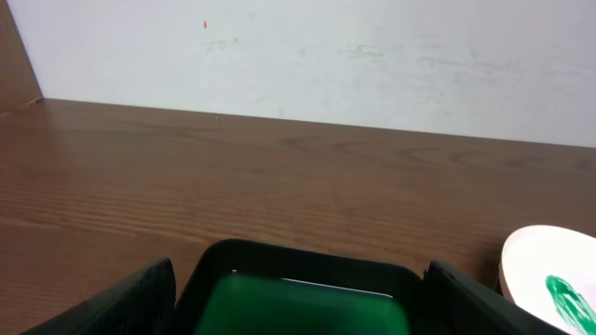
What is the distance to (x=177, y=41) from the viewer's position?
1.749 feet

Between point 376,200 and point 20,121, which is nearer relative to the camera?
point 376,200

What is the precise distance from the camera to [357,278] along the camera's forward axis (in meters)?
0.276

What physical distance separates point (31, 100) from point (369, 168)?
2.190 feet

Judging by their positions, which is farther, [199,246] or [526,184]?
[526,184]

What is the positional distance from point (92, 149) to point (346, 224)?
15.83 inches

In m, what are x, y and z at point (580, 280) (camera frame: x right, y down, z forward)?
(0.269, 0.108, 0.287)

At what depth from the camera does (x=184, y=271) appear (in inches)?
11.32

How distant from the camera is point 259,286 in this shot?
277 mm

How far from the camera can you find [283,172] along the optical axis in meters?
0.448

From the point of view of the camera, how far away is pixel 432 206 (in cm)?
40.7

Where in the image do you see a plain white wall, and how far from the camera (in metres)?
[373, 56], 0.536 metres

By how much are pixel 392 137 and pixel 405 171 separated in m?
0.123

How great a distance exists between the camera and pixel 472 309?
0.070 m

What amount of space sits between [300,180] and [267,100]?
8.73 inches

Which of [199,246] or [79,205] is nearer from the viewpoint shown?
[199,246]

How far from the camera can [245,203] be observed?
381 mm

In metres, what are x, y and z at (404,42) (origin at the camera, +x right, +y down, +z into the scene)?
(0.182, -0.218, 0.522)
